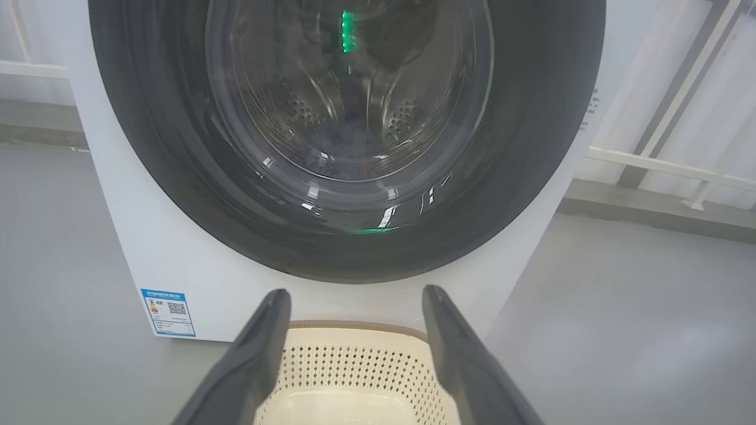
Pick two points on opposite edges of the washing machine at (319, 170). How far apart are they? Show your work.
Actual size ≈ 55.9 cm
Edges: (96, 170), (574, 170)
Size in the image = 574 − 96 = 478 px
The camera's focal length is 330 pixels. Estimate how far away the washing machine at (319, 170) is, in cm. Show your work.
Depth = focal length × actual size / size in the image = 330 × 55.9 / 478 = 38.6 cm
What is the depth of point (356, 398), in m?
0.535
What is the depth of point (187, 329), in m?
0.542
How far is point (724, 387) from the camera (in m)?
0.640
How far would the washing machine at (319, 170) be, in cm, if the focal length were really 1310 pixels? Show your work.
Depth = focal length × actual size / size in the image = 1310 × 55.9 / 478 = 153.2 cm
